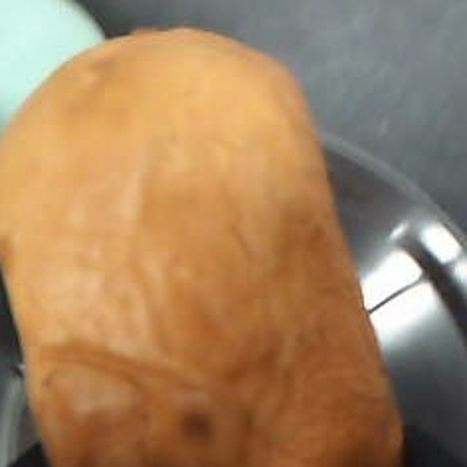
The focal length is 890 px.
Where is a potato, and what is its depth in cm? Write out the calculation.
Location: (194, 349)
Opposite edges: (30, 404), (362, 307)
Size in the image = sqrt((362 - 30)^2 + (404 - 307)^2) = 346 px
True size ≈ 4.5 cm
Depth = focal length * true size / size in the image = 890 * 4.5 / 346 = 11.6 cm
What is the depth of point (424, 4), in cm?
41.3
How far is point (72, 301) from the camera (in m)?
0.110
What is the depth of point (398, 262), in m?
0.231
